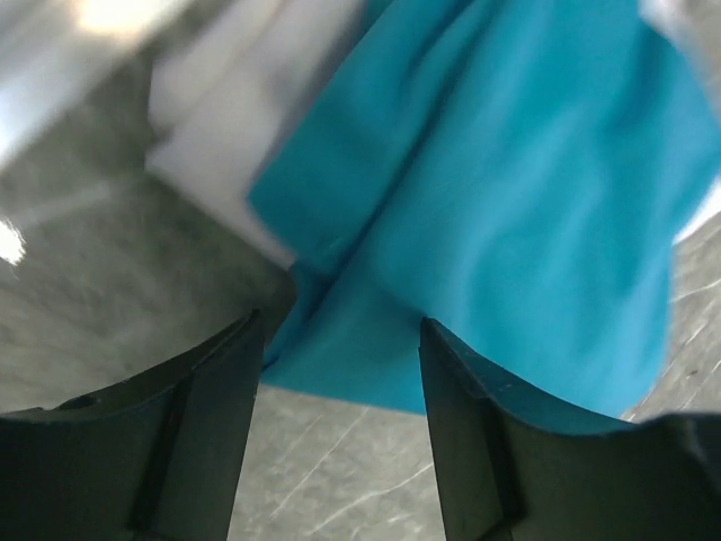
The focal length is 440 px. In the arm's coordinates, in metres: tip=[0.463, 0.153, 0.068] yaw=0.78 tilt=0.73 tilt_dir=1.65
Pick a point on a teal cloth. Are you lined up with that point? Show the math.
Teal cloth: at (493, 174)
Spot straight below the gripper: (340, 324)
Offset right in the picture: about 0.054 m
Offset up in the picture: about 0.049 m
Picture right, in the arm's axes = (cos(yaw), sin(yaw)) = (cos(0.78), sin(0.78)) = (0.711, 0.703)
Picture up, in the arm's axes = (-sin(yaw), cos(yaw)) = (-0.703, 0.711)
Move = offset right * picture right + offset up * picture up = 0.054 * (0.711, 0.703) + 0.049 * (-0.703, 0.711) = (0.004, 0.073) m
Goal = tip + move = (0.463, 0.153) + (0.004, 0.073) = (0.467, 0.226) m
Distance to move = sqrt(0.004^2 + 0.073^2) = 0.073 m
Lined up (within 0.02 m)? 0.073 >= 0.02, so no
